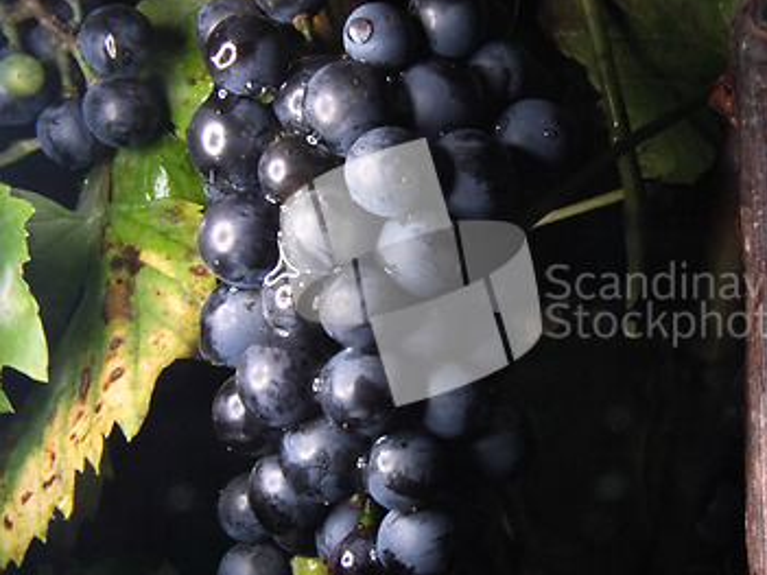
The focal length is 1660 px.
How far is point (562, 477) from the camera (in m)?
0.38
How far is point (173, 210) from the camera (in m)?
0.34
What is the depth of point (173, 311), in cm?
33.2
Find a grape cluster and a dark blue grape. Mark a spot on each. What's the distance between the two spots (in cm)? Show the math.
Grape cluster: at (317, 348), depth ≈ 29.8 cm
Dark blue grape: at (230, 138), depth ≈ 29.8 cm
Difference across the image ≈ 4.1 cm
Depth difference = 29.8 - 29.8 = 0.0 cm
Straight-line distance = √(difference across the image² + depth difference²) = √(4.1² + 0.0²) = 4.1 cm
